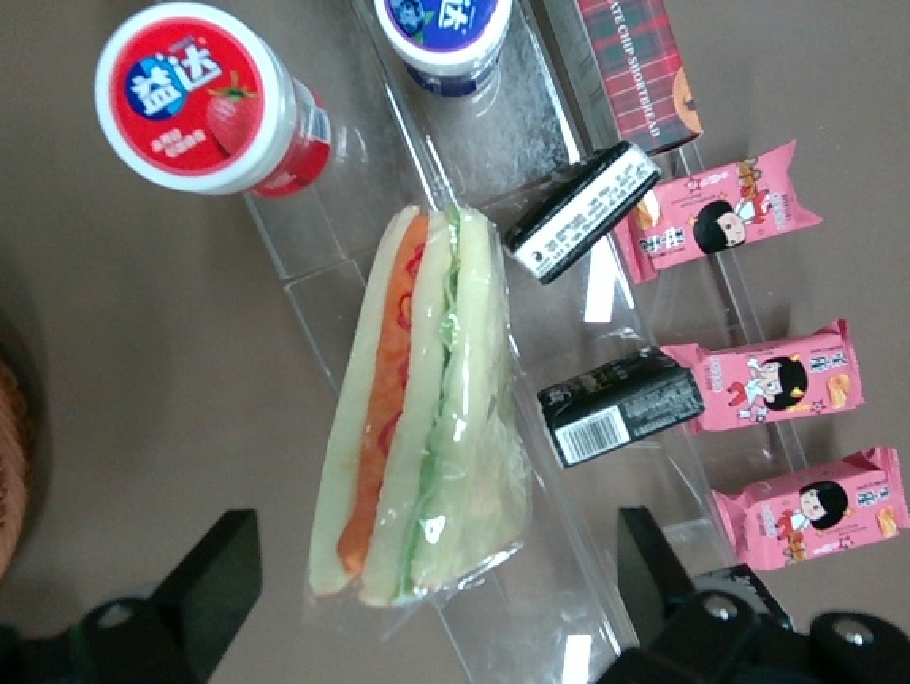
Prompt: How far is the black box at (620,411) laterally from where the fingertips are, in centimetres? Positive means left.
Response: -7.4

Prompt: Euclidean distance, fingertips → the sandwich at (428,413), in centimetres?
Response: 5.1

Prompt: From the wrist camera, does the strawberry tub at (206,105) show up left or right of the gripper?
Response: left

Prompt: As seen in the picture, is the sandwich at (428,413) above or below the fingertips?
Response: above

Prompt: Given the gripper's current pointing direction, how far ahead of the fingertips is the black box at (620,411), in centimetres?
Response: 13.3

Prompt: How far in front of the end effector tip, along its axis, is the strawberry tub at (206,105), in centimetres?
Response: 3.7

